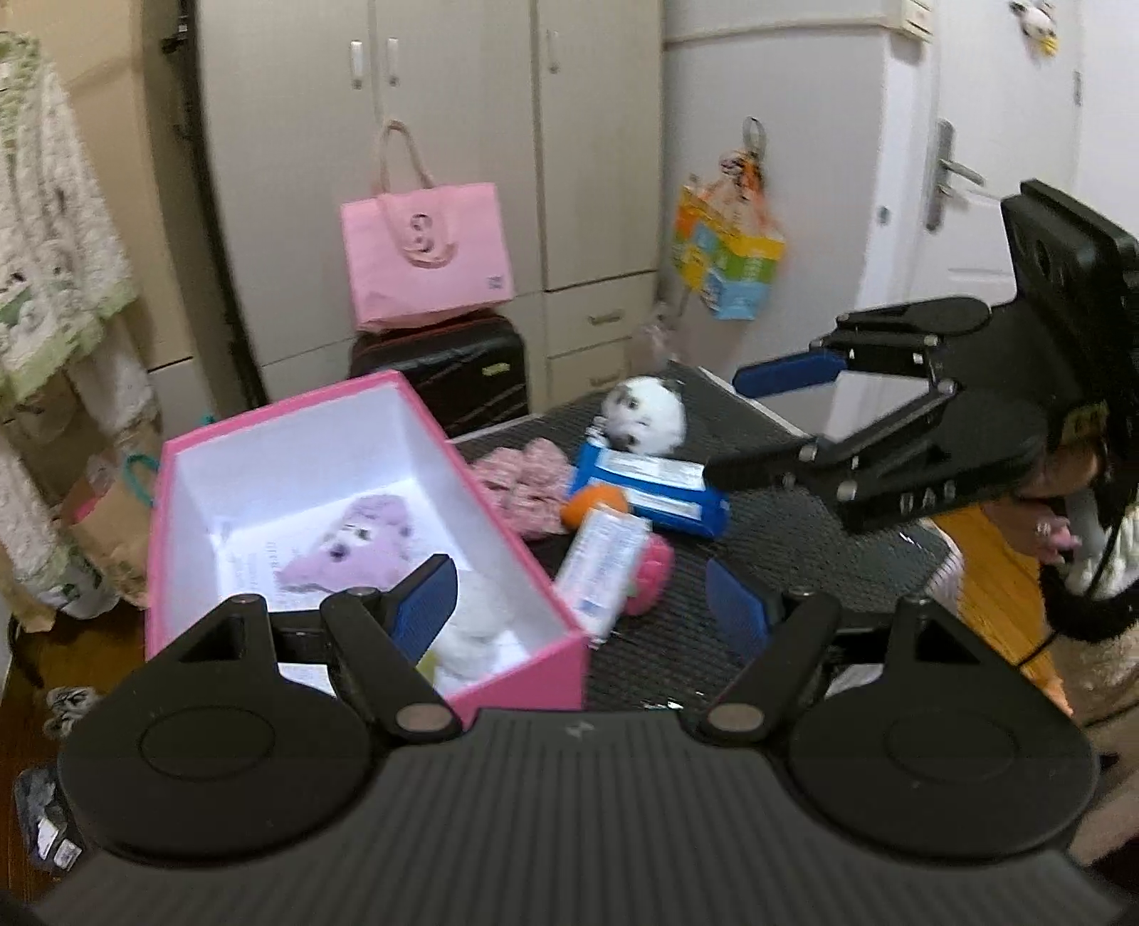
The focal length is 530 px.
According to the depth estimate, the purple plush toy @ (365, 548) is 33.8 cm from the camera.
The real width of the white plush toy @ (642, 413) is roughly 7.4 cm.
